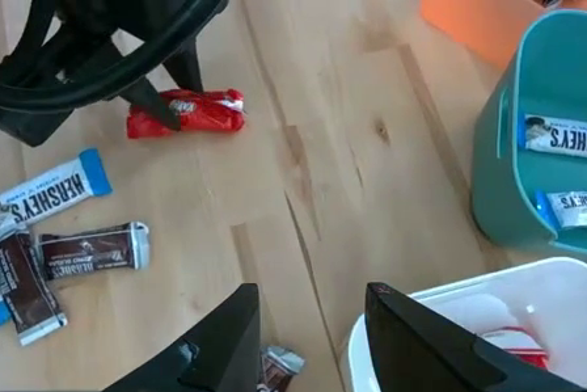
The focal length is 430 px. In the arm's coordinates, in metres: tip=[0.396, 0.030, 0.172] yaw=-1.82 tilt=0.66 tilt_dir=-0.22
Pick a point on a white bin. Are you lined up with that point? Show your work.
White bin: at (496, 281)
Where the gripper would land if it went straight down: (304, 340)
Error right in the picture ≈ 0.098 m
Error up in the picture ≈ 0.028 m
Picture right, in the arm's axes = (cos(yaw), sin(yaw)) = (cos(-1.82), sin(-1.82)) = (-0.247, -0.969)
Picture up, in the arm's axes = (-sin(yaw), cos(yaw)) = (0.969, -0.247)
Move = error right × picture right + error up × picture up = 0.098 × (-0.247, -0.969) + 0.028 × (0.969, -0.247) = (0.003, -0.102) m
Target = tip + move = (0.396, 0.030) + (0.003, -0.102) = (0.399, -0.072) m
Length of the move = √(0.003² + (-0.102)²) = 0.102 m
Lined up (within 0.02 m)? 0.102 ≥ 0.02, so no
